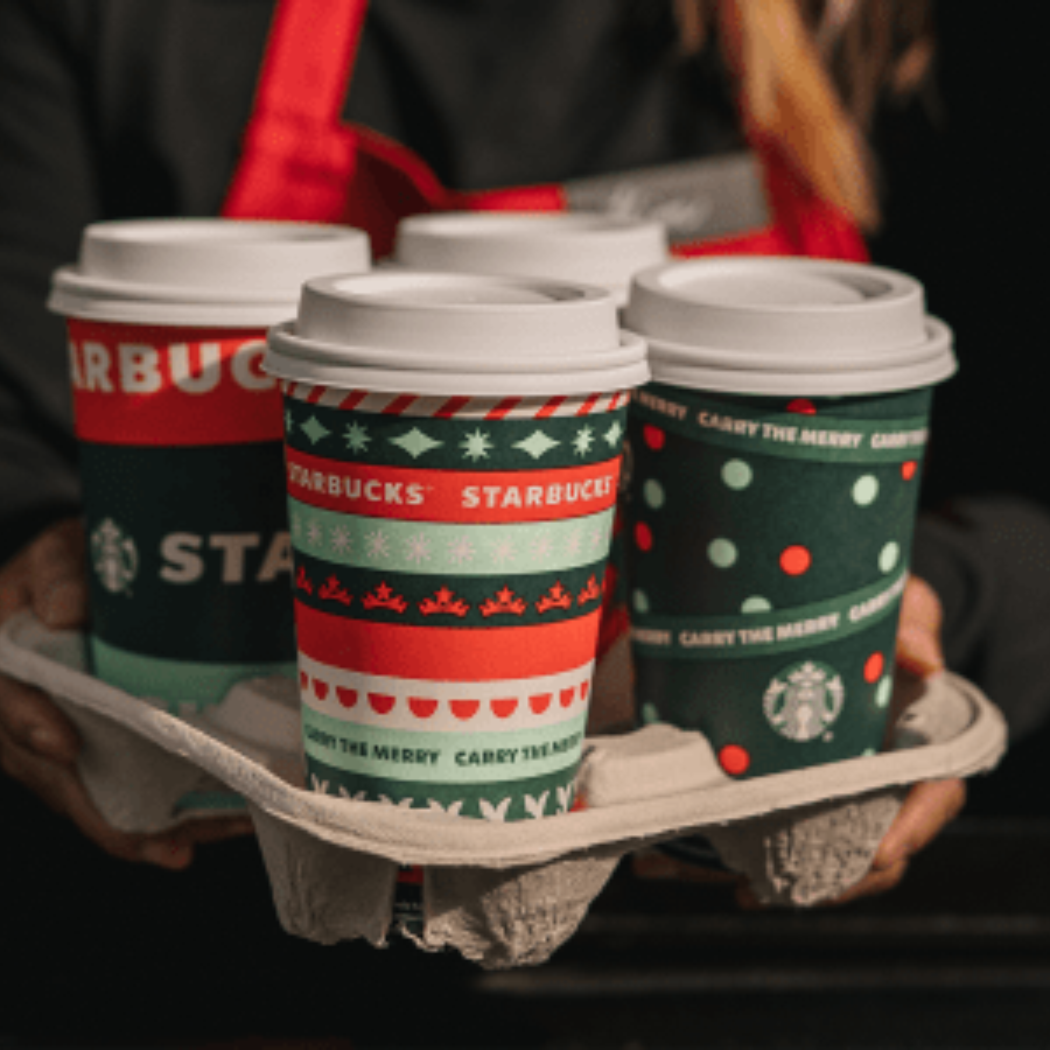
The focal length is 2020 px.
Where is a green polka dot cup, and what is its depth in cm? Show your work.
Location: (775, 502)
Edges: (761, 775), (789, 260)
Apparent span = √((789 - 761)² + (775 - 260)²) = 516 px
Real span ≈ 13.7 cm
Distance = focal length × real span / apparent span = 2020 × 13.7 / 516 = 53.6 cm
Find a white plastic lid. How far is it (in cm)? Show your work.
Location: (456, 337)
Edges: (271, 330), (645, 344)
Apparent span = √((645 - 271)² + (344 - 330)²) = 374 px
Real span ≈ 9.0 cm
Distance = focal length × real span / apparent span = 2020 × 9.0 / 374 = 48.6 cm
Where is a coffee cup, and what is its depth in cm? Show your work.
Location: (183, 446)
Edges: (190, 222), (197, 803)
Apparent span = √((197 - 190)² + (803 - 222)²) = 581 px
Real span ≈ 15.9 cm
Distance = focal length × real span / apparent span = 2020 × 15.9 / 581 = 55.3 cm
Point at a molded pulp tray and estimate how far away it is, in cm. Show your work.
Location: (495, 859)
Edges: (89, 789), (985, 768)
Apparent span = √((985 - 89)² + (789 - 768)²) = 896 px
Real span ≈ 23.4 cm
Distance = focal length × real span / apparent span = 2020 × 23.4 / 896 = 52.8 cm
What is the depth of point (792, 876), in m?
0.56
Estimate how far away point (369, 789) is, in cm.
51.1
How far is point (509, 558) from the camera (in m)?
0.49
